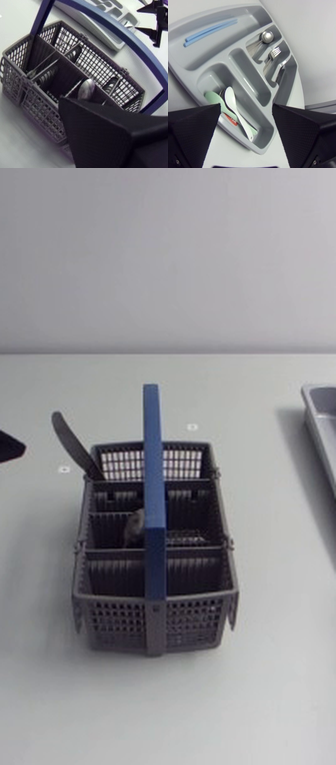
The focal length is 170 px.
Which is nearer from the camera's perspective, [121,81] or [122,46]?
[121,81]

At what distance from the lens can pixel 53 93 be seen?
0.33m

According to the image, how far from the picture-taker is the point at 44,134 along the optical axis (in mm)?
301

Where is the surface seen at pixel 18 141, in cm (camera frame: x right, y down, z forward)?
(-10.9, 10.7, 27.6)

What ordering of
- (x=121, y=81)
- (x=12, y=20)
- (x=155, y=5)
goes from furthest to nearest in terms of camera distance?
(x=155, y=5), (x=12, y=20), (x=121, y=81)

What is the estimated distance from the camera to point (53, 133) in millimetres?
271

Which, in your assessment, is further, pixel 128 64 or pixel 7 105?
pixel 128 64

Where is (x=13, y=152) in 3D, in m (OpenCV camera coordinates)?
(-0.114, 0.125, 0.261)

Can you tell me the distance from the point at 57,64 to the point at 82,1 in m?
0.12

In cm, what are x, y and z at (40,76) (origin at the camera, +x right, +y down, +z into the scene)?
(-6.5, -1.0, 24.7)

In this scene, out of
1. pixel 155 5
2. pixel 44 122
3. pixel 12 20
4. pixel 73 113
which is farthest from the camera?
pixel 155 5

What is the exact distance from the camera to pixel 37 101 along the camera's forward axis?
0.755ft

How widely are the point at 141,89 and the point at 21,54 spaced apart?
0.23 meters

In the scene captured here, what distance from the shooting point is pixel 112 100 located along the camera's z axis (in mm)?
258

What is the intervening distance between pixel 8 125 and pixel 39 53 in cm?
14.5

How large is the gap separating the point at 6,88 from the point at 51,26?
0.470 feet

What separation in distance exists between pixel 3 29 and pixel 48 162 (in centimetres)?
34.3

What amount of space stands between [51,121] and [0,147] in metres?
0.11

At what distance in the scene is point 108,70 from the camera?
326 millimetres

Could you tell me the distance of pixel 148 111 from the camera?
8.80 inches

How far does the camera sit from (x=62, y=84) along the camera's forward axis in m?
0.30

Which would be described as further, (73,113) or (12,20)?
(12,20)

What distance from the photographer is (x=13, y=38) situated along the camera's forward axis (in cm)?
38.5
